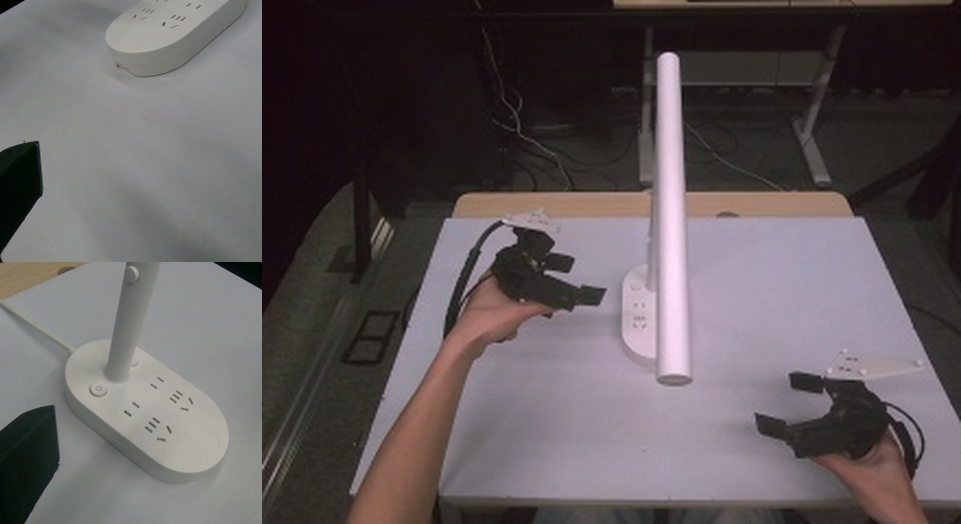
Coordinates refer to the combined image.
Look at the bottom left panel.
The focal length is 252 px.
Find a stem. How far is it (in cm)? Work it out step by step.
Pixel: (129, 321)
Opposite edges: (116, 315), (141, 323)
Size in pixels = sqrt((141 - 116)^2 + (323 - 315)^2) = 26 px
Real size: about 2.0 cm
Depth = focal length * real size / size in pixels = 252 * 2.0 / 26 = 19.4 cm
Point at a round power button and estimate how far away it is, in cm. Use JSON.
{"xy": [99, 391], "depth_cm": 23.4}
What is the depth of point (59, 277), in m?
0.369
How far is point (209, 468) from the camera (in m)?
0.218
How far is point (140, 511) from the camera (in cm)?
21.4
